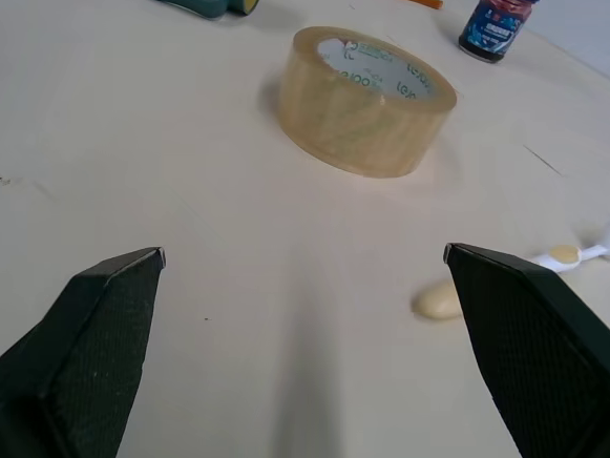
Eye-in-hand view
Please determine how far apart the spot at pixel [436, 74] and the spot at pixel [518, 388] are. I need it in centimeters.
=> 23.4
How far back from the lens is the spot at pixel [250, 451], in centimeters?
=> 11.6
By how much does the camera's distance to the spot at pixel [400, 4] exceed its distance to the spot at pixel [518, 388], in centimeters?
=> 48.5
I need the actual distance from the spot at pixel [400, 4] to the spot at pixel [582, 240], not the on-screen one. I need it in centimeters.
=> 43.7
How far back from the lens is the spot at pixel [436, 74], in centimeters?
=> 26.5
Distance between the spot at pixel [250, 451] and the spot at pixel [508, 267] please
I need it in centimeters.
=> 8.5
Between the spot at pixel [582, 240] and the spot at pixel [508, 267], which is further from where the shot was taken?
=> spot at pixel [582, 240]
